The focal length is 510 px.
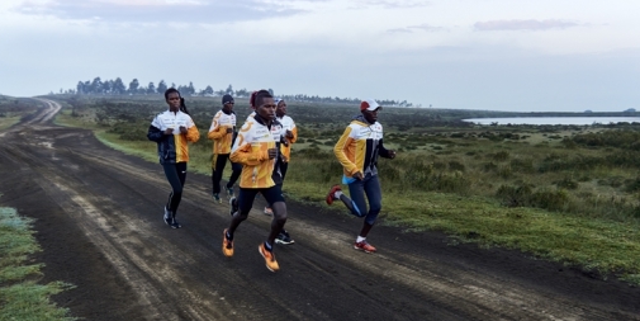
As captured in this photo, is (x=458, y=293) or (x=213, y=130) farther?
(x=213, y=130)

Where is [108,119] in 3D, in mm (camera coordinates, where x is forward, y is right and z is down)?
(57619, -23783, -4562)

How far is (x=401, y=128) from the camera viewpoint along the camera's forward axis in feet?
203

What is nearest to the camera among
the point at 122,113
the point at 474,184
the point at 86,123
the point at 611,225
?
the point at 611,225

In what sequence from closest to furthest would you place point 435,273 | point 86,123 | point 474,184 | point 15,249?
point 435,273
point 15,249
point 474,184
point 86,123

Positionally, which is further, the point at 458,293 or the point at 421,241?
the point at 421,241

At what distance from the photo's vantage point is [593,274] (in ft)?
18.8

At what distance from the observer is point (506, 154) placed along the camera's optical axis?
24.3 meters

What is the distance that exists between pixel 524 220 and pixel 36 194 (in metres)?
10.2

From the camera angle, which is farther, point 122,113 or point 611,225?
point 122,113

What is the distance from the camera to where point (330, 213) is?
30.9 ft

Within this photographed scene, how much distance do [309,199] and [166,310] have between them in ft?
19.7

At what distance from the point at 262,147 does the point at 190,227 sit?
298 cm

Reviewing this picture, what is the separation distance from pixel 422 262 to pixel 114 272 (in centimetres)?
372

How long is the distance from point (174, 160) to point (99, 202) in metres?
3.16

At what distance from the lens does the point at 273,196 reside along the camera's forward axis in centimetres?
620

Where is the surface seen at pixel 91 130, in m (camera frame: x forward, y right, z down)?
(38.77, -17.24, -2.30)

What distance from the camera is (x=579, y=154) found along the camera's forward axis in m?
24.6

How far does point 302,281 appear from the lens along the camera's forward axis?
225 inches

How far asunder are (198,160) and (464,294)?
14801 mm

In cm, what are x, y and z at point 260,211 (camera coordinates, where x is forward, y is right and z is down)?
(960, -112, 95)

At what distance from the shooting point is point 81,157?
19210 millimetres

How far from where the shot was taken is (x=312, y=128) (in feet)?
188
